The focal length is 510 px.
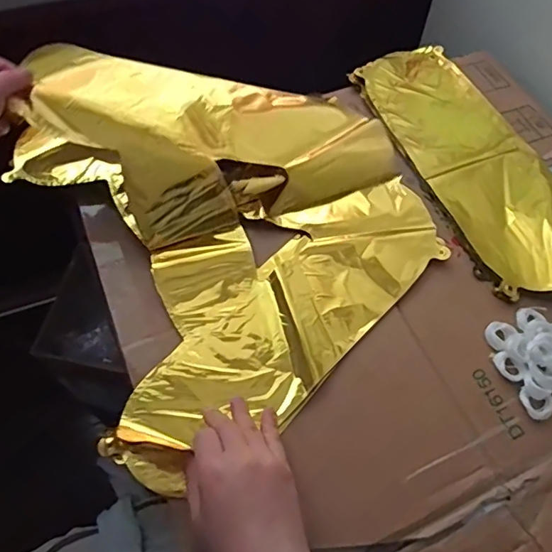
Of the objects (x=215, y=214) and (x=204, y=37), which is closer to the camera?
(x=215, y=214)

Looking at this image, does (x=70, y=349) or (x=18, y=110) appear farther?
(x=70, y=349)

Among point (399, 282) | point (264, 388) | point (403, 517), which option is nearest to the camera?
point (403, 517)

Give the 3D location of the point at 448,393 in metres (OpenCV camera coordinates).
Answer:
(0.153, 0.103, 0.451)

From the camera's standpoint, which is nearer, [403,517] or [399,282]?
[403,517]

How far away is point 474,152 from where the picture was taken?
1.934ft

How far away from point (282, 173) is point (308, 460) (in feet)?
0.928

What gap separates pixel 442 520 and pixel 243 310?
0.785 feet

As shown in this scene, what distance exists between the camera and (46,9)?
78.4 centimetres

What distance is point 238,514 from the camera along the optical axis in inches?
13.35

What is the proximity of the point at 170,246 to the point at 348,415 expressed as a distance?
0.772 ft

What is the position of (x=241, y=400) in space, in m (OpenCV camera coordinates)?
(-0.029, 0.105, 0.435)

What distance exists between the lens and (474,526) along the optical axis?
0.401m

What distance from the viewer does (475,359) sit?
0.467m

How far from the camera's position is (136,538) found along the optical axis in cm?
60.6

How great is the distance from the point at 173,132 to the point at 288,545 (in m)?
0.375

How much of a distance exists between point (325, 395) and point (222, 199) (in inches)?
8.60

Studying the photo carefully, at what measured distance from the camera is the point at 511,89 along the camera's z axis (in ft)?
2.192

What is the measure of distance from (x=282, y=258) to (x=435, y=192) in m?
0.191

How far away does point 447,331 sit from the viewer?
0.479 meters

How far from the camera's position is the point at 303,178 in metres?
0.532

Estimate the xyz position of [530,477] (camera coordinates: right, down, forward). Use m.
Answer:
(0.208, 0.164, 0.418)

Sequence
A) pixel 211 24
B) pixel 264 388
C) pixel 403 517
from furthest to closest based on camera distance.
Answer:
pixel 211 24 > pixel 264 388 > pixel 403 517
